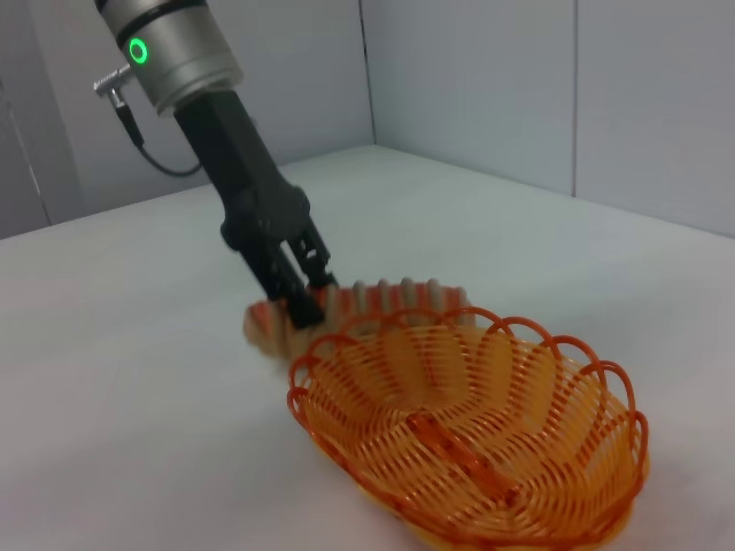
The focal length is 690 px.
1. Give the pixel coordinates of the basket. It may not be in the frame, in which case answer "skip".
459,334
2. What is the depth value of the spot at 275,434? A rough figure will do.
It's roughly 0.39 m from the lens.
